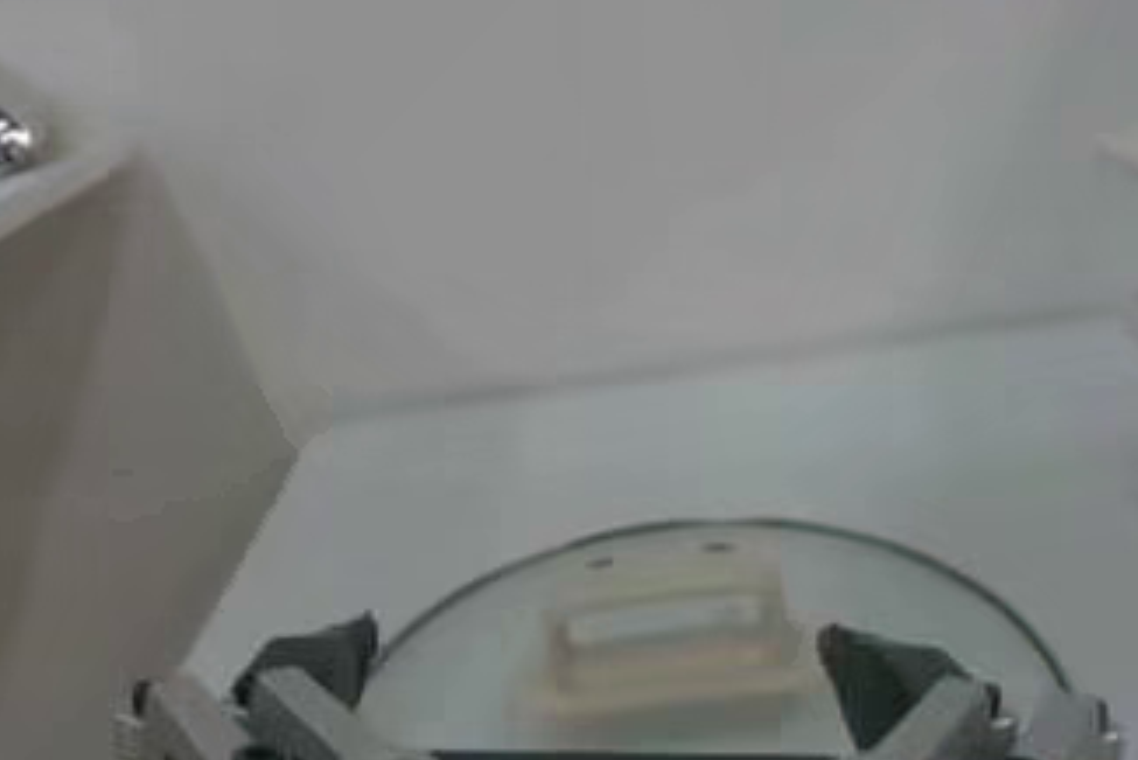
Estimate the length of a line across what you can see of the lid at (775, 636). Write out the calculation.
Real span: about 26.7 cm
Endpoints: (409, 630), (1042, 641)
Apparent span = sqrt((1042 - 409)^2 + (641 - 630)^2) = 633 px
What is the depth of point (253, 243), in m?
0.724
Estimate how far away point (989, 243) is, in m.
0.687
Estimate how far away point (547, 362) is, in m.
0.737
